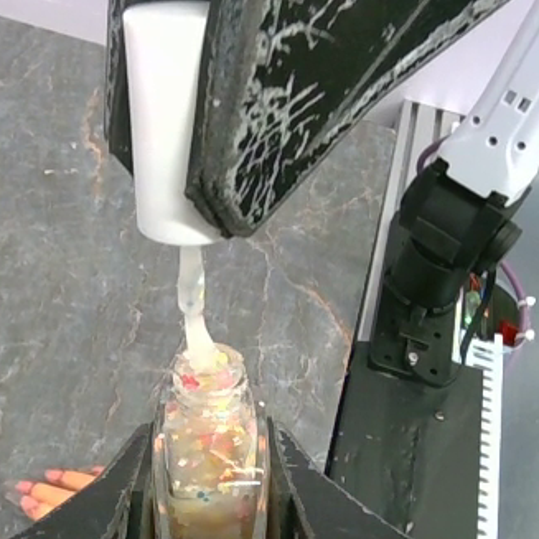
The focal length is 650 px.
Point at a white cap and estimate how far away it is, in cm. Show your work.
Location: (168, 114)
Edges: (164, 3), (180, 246)
Span in the image = sqrt((180 - 164)^2 + (246 - 3)^2) = 244 px
True span: about 3.2 cm
Depth = focal length * true span / span in the image = 650 * 3.2 / 244 = 8.5 cm
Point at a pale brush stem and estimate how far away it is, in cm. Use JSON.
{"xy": [193, 295], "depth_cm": 10.0}
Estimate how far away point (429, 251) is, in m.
0.521
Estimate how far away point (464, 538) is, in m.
0.466
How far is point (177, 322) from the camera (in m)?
0.545
